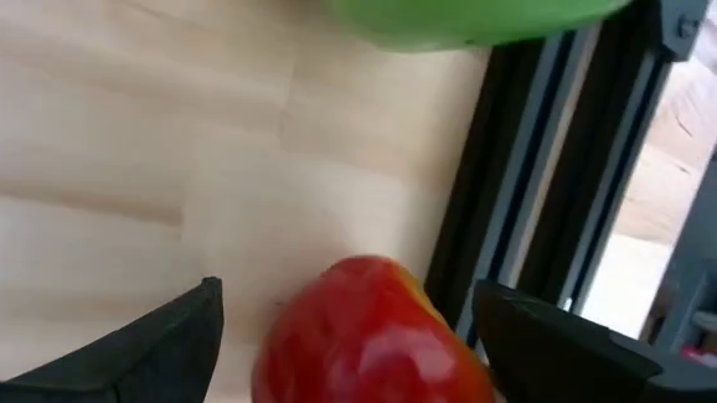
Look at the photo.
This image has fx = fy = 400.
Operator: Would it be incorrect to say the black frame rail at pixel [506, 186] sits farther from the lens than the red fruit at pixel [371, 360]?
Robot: No
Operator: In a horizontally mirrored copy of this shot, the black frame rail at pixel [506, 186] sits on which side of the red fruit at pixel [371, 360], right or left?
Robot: Left
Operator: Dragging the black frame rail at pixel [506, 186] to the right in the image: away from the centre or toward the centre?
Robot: Away from the centre
